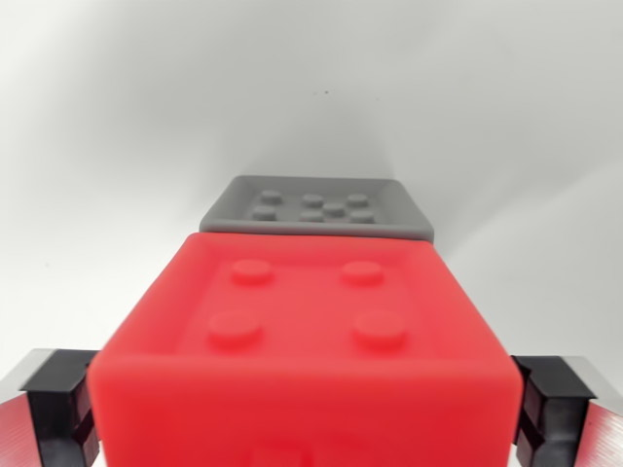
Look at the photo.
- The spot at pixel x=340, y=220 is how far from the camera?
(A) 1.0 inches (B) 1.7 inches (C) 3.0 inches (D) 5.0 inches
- (D)
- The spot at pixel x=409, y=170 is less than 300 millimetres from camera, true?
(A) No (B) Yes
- (B)
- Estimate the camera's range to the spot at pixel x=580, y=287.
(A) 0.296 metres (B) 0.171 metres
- (B)
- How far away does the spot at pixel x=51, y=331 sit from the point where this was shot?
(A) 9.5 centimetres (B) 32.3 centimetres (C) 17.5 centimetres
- (C)
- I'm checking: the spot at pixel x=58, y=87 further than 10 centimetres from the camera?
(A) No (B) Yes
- (B)
